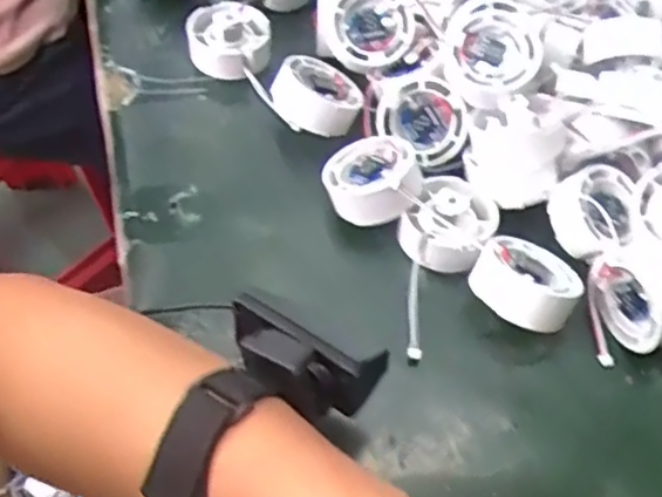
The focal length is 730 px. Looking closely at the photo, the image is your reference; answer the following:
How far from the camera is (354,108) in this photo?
46.5cm

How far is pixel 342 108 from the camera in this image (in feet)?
1.502

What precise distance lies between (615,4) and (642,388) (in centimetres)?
29.8

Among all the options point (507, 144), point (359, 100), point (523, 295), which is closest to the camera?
point (523, 295)

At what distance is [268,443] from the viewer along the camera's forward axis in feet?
0.908

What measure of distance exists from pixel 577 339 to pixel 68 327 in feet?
0.848

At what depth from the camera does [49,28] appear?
0.857 meters

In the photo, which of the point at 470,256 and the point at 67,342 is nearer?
the point at 67,342

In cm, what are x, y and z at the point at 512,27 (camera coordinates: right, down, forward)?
(11.1, -13.5, 43.9)

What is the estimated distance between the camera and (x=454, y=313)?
39.9 centimetres

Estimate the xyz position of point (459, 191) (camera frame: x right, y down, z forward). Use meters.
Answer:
(0.077, -0.034, 0.430)

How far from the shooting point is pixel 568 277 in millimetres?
392

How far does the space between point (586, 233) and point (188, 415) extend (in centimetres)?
25.8

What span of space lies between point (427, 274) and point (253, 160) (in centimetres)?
16.3

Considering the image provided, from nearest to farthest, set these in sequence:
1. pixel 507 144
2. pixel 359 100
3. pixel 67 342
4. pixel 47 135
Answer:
pixel 67 342 → pixel 507 144 → pixel 359 100 → pixel 47 135

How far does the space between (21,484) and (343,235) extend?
2.100 feet

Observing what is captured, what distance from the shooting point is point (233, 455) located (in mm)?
276

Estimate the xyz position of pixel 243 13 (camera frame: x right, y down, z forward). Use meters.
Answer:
(-0.062, -0.166, 0.517)

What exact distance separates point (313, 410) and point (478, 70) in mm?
231

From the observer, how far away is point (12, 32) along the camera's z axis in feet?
2.744

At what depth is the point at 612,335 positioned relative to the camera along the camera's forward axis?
39.4 cm

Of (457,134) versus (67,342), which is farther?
(457,134)
